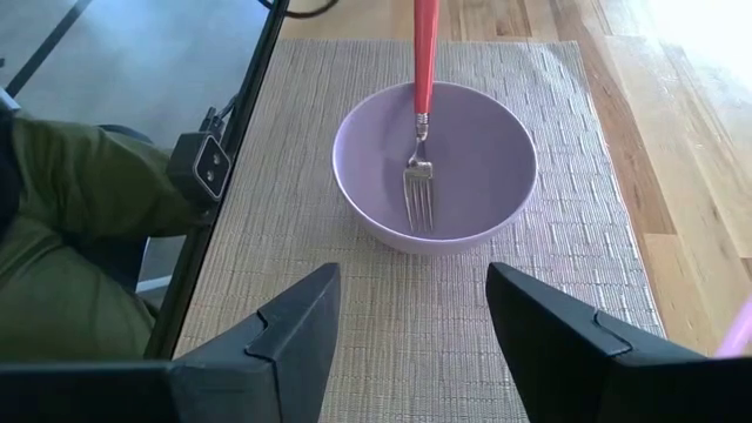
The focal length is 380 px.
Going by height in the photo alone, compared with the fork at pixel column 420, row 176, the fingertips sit lower.
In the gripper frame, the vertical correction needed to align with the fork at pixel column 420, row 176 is 2.7 cm down.
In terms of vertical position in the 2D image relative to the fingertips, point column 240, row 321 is further down.
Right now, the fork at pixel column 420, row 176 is 21.4 cm from the gripper tips.
